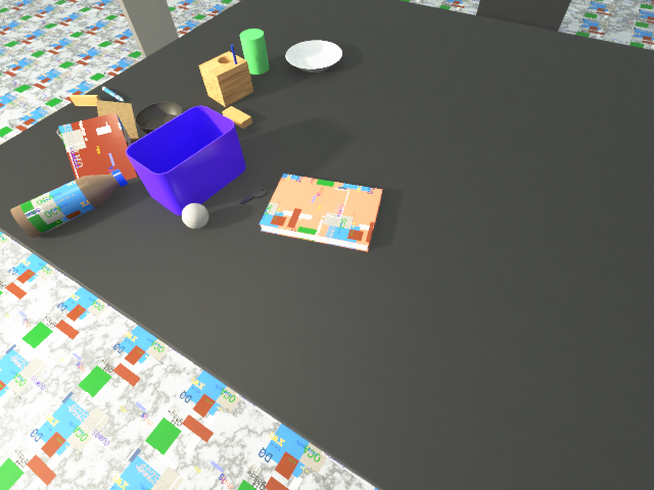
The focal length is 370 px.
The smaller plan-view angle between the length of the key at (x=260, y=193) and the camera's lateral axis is 40 degrees.
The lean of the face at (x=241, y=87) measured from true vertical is 0 degrees.
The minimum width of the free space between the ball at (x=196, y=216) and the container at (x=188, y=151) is 1.4 centimeters.
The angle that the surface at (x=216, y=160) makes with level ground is 90 degrees.
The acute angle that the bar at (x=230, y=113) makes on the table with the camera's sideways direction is 40 degrees.
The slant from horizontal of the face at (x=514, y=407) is 0 degrees.
